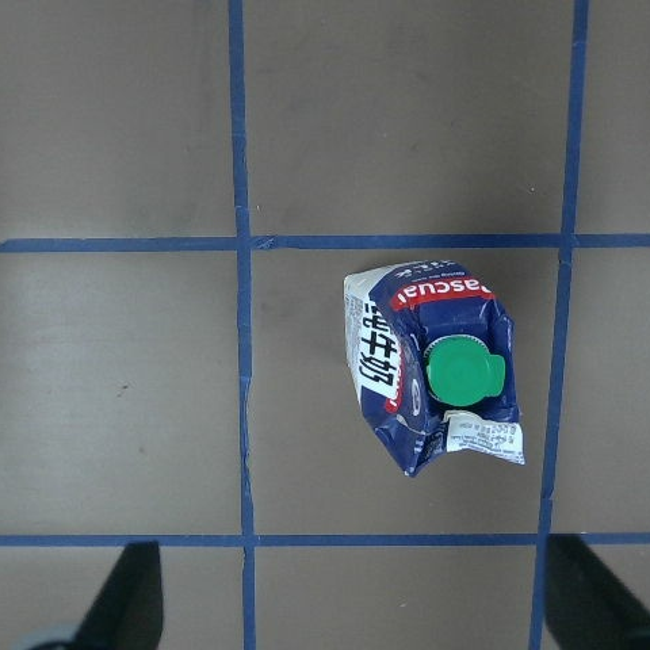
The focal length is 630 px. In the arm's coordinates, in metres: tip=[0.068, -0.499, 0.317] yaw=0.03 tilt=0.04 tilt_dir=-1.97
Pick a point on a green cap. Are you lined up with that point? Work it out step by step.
Green cap: pixel (466, 375)
Going straight down, the gripper lands at: (327, 346)
Offset right in the image ~ 0.060 m
Offset up in the image ~ 0.018 m, ignoring height (the point only appears below the landing spot because of the viewpoint)
Image right, in the arm's axes = (cos(yaw), sin(yaw)) = (cos(0.03), sin(0.03)) = (1.000, 0.030)
Image up, in the arm's axes = (-sin(yaw), cos(yaw)) = (-0.030, 1.000)
Move = offset right * image right + offset up * image up = 0.060 * (1.000, 0.030) + 0.018 * (-0.030, 1.000) = (0.059, 0.020) m
New position = tip + move = (0.068, -0.499) + (0.059, 0.020) = (0.127, -0.479) m
Distance to move = sqrt(0.059**2 + 0.020**2) = 0.062 m
Lined up (within 0.02 m)? 0.062 >= 0.02, so no
